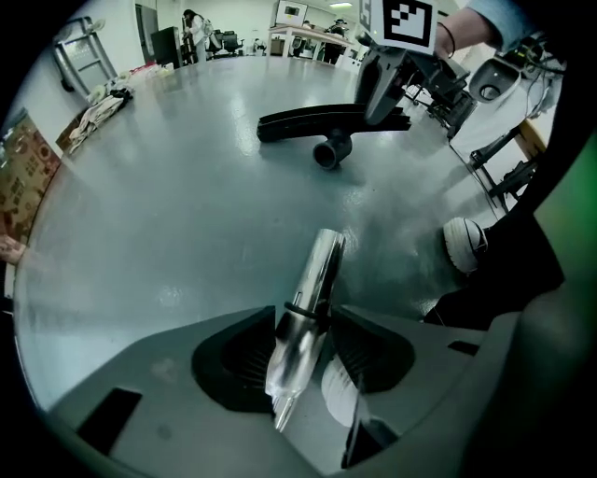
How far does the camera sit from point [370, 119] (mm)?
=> 149mm
